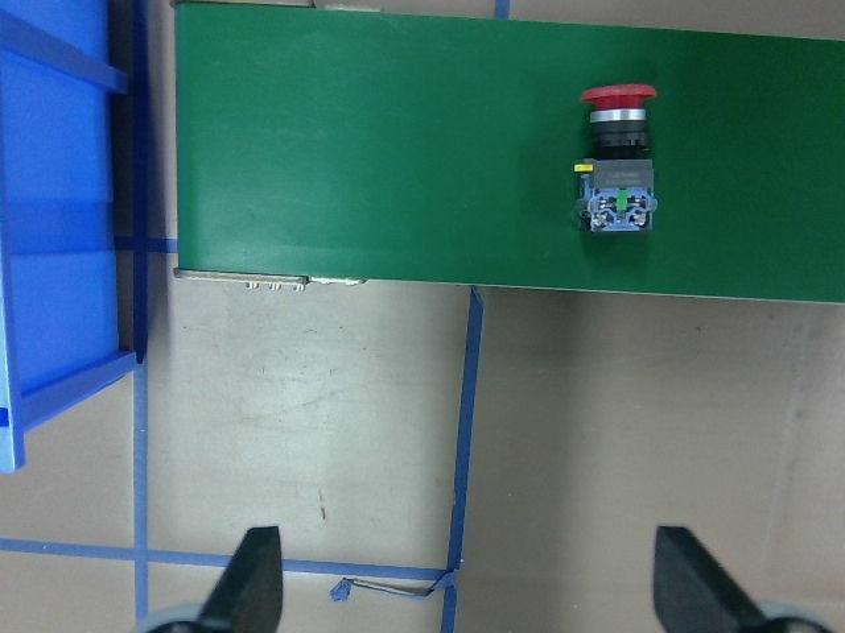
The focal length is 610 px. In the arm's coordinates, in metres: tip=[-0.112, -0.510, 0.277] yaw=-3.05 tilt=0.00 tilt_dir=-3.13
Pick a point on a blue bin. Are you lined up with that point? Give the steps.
Blue bin: at (60, 355)
Spot straight below the gripper: (444, 353)
Offset right in the picture ~ -0.230 m
Offset up in the picture ~ 0.018 m
Picture right, in the arm's axes = (cos(yaw), sin(yaw)) = (cos(-3.05), sin(-3.05)) = (-0.996, -0.091)
Picture up, in the arm's axes = (-sin(yaw), cos(yaw)) = (0.091, -0.996)
Move = offset right * picture right + offset up * picture up = -0.230 * (-0.996, -0.091) + 0.018 * (0.091, -0.996) = (0.231, 0.003) m
New position = tip + move = (-0.112, -0.510) + (0.231, 0.003) = (0.119, -0.507) m
Distance to move = sqrt(0.231**2 + 0.003**2) = 0.231 m
Lined up (within 0.02 m)? 0.231 >= 0.02, so no
